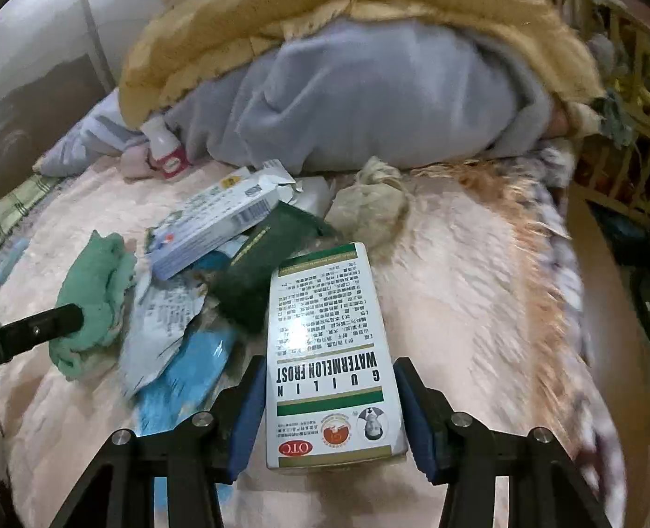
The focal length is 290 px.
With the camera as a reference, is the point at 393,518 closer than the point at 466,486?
No

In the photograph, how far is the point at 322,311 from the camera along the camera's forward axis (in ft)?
0.383

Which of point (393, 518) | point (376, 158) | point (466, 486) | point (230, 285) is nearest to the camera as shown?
point (466, 486)

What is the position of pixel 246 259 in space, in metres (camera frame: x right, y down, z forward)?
(-0.044, -0.003, 0.158)

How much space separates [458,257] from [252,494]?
176 millimetres

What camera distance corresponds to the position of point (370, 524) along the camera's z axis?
0.084 meters

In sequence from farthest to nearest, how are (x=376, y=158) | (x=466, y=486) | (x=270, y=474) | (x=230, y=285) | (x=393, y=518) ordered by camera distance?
(x=376, y=158) → (x=230, y=285) → (x=270, y=474) → (x=393, y=518) → (x=466, y=486)

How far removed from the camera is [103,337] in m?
0.161

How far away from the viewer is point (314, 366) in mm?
102

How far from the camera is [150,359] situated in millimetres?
132

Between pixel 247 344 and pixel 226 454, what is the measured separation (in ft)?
0.342

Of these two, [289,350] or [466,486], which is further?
[289,350]

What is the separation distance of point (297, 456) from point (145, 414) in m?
0.107

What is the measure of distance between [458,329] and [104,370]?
0.864 ft

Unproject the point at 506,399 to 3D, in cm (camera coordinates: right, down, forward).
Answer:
(8.7, 6.2, 10.7)

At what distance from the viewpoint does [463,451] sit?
0.056 meters

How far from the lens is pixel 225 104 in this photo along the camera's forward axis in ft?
0.887

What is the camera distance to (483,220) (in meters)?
0.173

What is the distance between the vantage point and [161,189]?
0.371 meters

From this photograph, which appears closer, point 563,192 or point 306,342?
point 306,342

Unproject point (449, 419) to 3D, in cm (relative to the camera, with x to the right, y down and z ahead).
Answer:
(3.6, 4.3, 6.7)

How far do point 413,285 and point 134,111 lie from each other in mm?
511

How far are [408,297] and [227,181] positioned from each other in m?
0.189
